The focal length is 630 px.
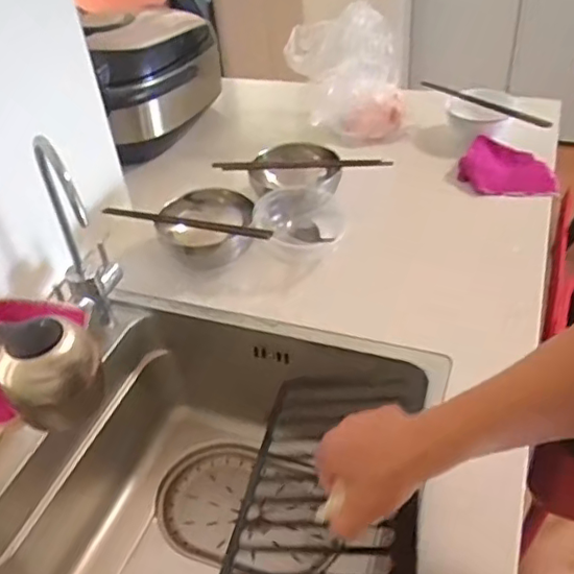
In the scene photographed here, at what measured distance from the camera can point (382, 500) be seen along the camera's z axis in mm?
485

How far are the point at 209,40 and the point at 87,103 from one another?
1.111ft

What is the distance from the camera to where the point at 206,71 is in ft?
3.849

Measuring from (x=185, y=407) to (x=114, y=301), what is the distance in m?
0.177

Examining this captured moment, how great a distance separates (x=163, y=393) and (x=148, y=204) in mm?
388

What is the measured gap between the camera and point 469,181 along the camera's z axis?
0.912 metres

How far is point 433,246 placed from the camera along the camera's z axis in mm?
930

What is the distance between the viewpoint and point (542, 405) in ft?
1.435

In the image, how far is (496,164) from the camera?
0.920 m

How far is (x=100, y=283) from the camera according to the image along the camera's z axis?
746mm

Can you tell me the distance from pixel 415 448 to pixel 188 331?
1.352 ft

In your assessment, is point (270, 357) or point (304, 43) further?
point (304, 43)

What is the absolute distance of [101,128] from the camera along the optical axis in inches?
34.36

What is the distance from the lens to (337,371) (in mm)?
750

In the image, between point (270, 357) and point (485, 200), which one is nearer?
point (270, 357)

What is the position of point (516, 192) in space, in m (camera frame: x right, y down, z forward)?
(0.329, -0.136, 0.905)

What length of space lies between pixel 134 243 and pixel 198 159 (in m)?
0.251

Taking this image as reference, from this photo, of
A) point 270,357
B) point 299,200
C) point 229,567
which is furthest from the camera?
point 299,200

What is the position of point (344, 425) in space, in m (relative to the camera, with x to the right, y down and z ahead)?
(0.049, 0.118, 0.542)

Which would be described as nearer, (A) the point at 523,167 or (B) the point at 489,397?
(B) the point at 489,397

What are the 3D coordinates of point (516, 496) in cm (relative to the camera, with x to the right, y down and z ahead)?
(19.4, 17.7, 54.2)

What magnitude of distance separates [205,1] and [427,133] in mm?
1661

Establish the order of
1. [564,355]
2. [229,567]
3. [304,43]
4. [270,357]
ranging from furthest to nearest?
[304,43]
[270,357]
[229,567]
[564,355]
